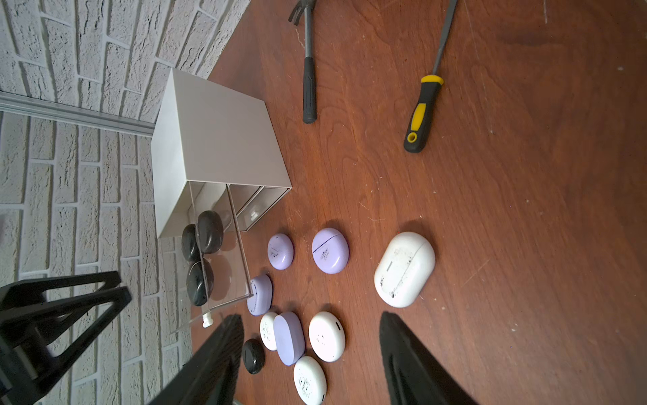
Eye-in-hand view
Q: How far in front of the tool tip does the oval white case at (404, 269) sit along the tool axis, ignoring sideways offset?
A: 8.5 cm.
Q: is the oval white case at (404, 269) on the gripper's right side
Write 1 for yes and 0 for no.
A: 1
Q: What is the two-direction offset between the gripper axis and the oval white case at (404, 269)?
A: Right: 7.6 cm / down: 4.7 cm.
